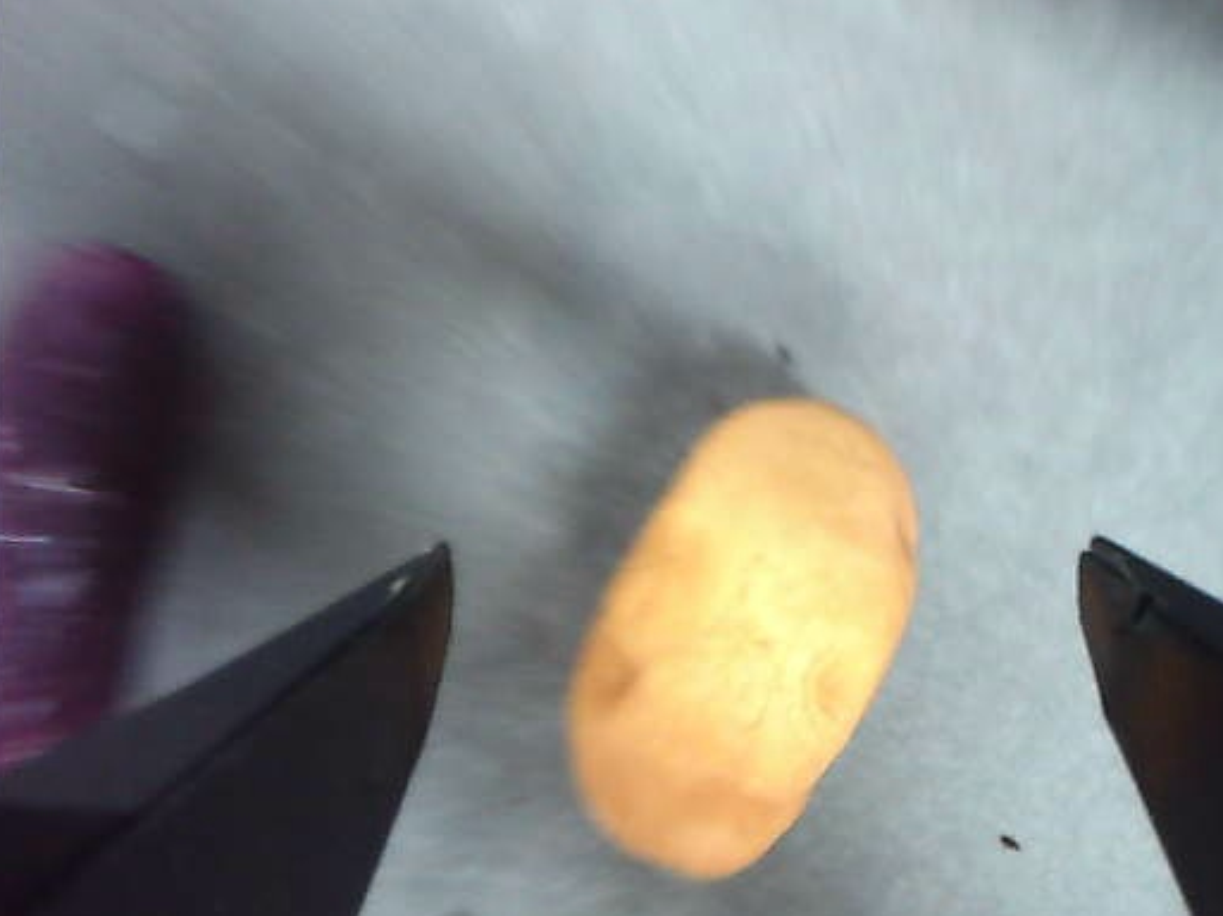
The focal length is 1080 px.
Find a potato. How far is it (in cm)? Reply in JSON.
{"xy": [745, 630], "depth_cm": 19.5}
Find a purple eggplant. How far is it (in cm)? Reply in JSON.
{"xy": [70, 475], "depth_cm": 22.6}
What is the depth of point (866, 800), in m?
0.246
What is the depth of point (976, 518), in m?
0.251
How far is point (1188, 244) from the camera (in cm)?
25.6
